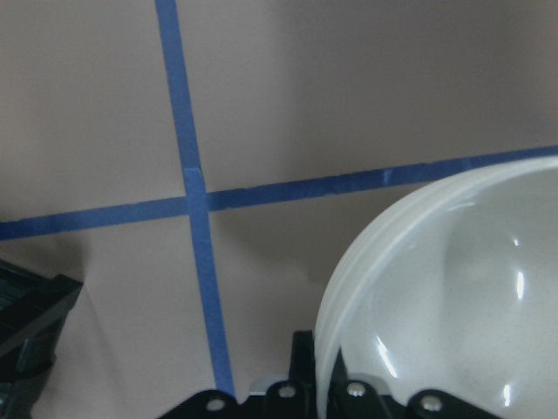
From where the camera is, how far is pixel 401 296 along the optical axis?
0.622 feet

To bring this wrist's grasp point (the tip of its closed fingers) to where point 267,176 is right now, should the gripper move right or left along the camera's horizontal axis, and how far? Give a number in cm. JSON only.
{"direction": "left", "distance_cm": 2.0}

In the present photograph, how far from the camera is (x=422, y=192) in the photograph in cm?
16.5

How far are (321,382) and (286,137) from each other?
12.1cm

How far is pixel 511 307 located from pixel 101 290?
0.675 feet

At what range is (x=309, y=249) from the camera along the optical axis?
217mm

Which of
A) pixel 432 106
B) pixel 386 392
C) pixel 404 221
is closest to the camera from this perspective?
pixel 386 392

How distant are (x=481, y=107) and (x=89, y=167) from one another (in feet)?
0.667

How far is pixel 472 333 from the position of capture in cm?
18.8

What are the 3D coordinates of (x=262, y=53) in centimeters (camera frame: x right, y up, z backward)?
(-0.9, 7.8, -20.0)

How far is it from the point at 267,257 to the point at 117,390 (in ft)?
0.378

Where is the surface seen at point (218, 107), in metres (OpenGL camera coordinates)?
(-0.032, 0.052, -0.203)

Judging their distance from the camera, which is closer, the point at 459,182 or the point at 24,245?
the point at 459,182

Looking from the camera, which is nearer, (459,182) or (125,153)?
(459,182)

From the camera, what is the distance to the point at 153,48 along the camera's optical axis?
19.8 centimetres

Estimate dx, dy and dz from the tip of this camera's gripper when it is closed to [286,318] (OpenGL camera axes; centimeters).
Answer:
(-1.0, -0.2, -6.4)

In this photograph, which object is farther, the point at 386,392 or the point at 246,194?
the point at 246,194

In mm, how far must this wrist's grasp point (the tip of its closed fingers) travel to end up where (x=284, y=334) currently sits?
67

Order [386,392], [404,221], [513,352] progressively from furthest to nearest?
[513,352] → [404,221] → [386,392]

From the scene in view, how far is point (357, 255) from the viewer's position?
0.158 metres

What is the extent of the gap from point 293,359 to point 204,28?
0.516 ft

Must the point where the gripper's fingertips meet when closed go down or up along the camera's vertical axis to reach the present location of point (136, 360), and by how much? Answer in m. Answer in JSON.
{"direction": "down", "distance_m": 0.026}

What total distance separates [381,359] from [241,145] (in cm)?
12.4

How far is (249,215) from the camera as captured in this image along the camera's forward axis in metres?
0.213

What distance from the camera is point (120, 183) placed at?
209 millimetres

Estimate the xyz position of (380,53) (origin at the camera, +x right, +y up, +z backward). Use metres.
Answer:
(0.049, 0.078, -0.201)

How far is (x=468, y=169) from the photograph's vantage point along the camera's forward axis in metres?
0.212
